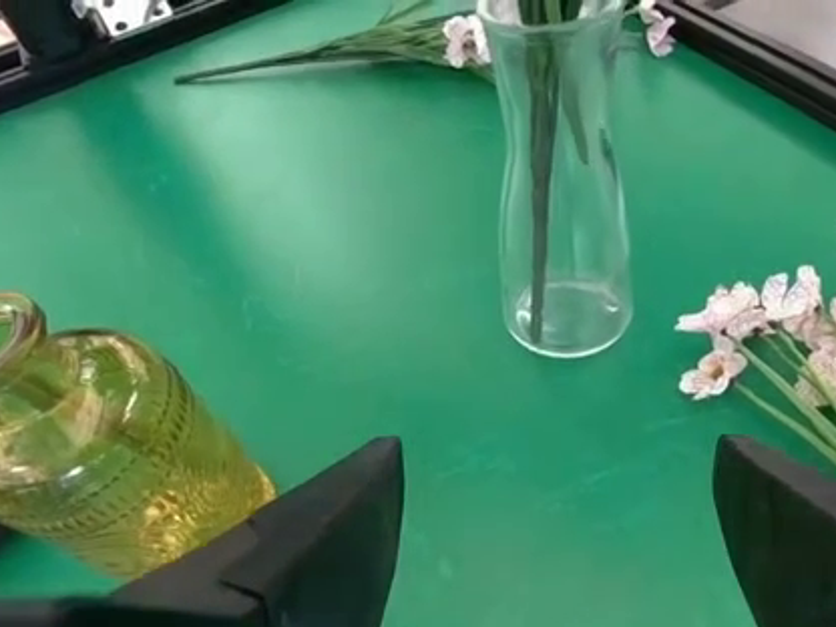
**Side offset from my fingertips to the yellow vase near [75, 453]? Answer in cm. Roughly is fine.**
left 13 centimetres

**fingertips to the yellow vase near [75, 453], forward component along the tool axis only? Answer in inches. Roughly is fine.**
3 inches

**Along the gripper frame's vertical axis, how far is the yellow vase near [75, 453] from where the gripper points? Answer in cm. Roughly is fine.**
down 3 centimetres

